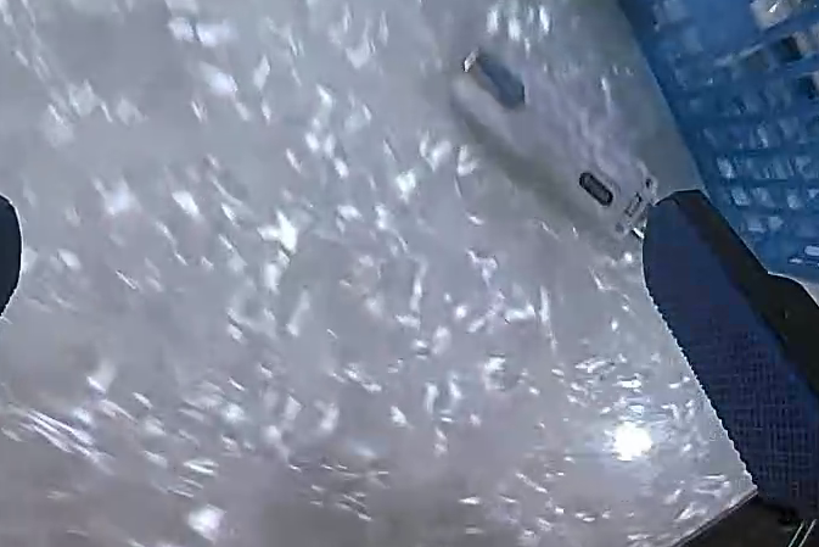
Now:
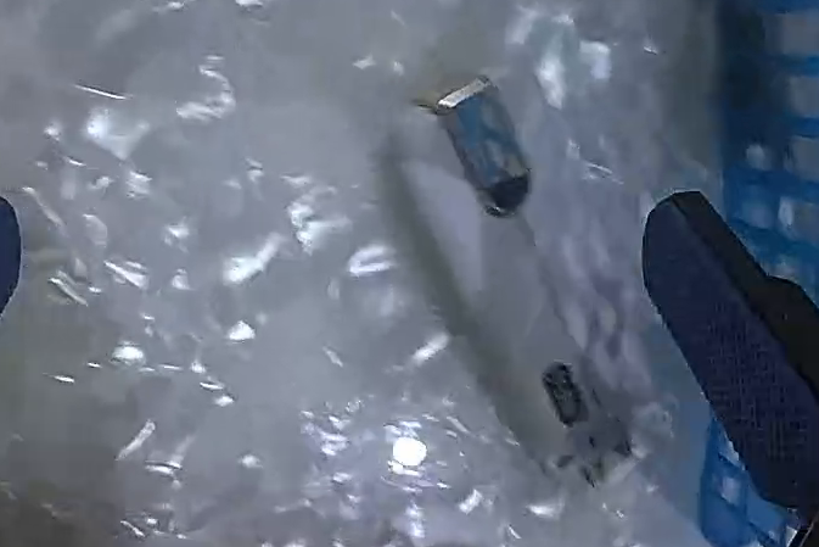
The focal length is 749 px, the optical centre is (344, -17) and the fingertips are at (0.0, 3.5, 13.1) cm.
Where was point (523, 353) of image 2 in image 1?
[563, 177]
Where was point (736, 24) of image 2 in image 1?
out of view
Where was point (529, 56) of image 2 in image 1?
[503, 29]
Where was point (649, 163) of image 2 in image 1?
[593, 58]
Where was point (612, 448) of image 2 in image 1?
[643, 216]
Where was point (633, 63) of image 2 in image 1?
[561, 11]
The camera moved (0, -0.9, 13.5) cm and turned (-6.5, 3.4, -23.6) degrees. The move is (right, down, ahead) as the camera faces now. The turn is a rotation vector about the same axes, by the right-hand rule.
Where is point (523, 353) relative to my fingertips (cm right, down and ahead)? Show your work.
In image 1: (563, 177)
Lens distortion: too large to triangulate
Estimated depth ~ 13.6 cm
Right of the camera ~ 3.6 cm
Down from the camera ~ 7.5 cm
From the fingertips = (right, down, depth) - fingertips = (3.6, 7.5, 13.6) - (0.0, 3.5, 13.1) = (3.6, 4.0, 0.5) cm
Between the fingers? no
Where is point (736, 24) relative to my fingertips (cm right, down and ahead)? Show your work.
In image 1: out of view, so can't triangulate
Estimated depth ~ 15.2 cm
Right of the camera ~ 8.8 cm
Down from the camera ~ 0.9 cm
From the fingertips = (right, down, depth) - fingertips = (8.8, 0.9, 15.2) - (0.0, 3.5, 13.1) = (8.8, -2.6, 2.1) cm
Between the fingers? no
